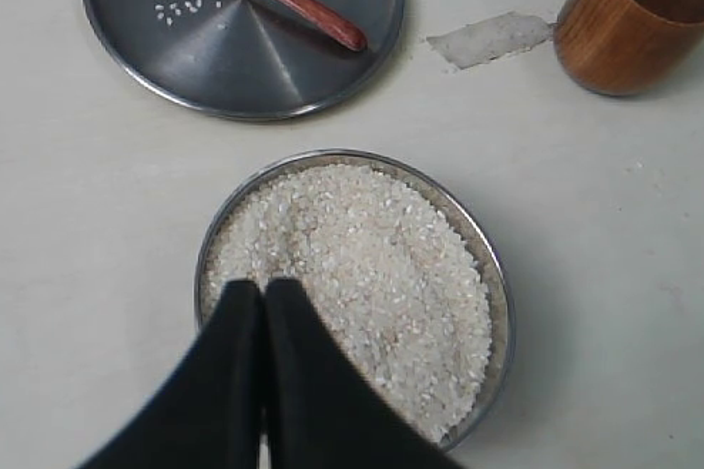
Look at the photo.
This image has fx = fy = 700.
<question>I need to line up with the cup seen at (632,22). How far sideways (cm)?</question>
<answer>Maybe 21.0cm to the right.</answer>
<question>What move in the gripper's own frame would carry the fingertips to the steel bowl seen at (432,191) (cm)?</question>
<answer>Shift 8.3cm to the right, 6.5cm down and 20.4cm forward.</answer>
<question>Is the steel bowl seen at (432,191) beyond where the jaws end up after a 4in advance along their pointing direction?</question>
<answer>Yes</answer>
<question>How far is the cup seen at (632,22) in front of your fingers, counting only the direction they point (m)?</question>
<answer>About 0.296m along the axis.</answer>
